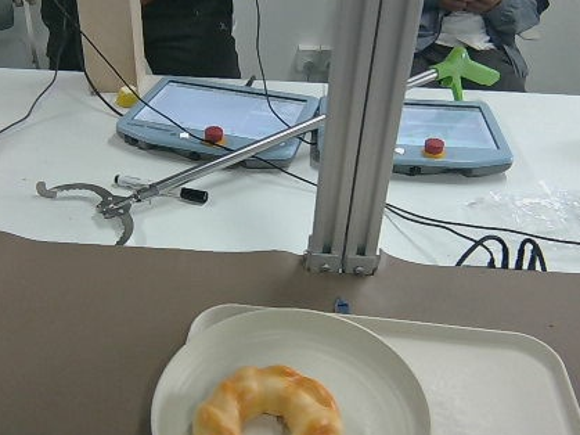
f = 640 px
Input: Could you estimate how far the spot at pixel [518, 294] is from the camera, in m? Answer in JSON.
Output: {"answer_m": 0.622}
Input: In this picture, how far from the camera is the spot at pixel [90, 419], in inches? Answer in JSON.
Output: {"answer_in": 18.7}
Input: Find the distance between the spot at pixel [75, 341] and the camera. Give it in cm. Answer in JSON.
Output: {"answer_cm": 53.7}
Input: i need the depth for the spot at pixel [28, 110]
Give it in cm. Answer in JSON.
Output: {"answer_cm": 112.5}
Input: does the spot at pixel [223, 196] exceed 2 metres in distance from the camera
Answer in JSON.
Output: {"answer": false}
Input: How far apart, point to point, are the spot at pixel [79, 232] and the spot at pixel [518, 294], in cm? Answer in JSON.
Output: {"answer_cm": 54.0}
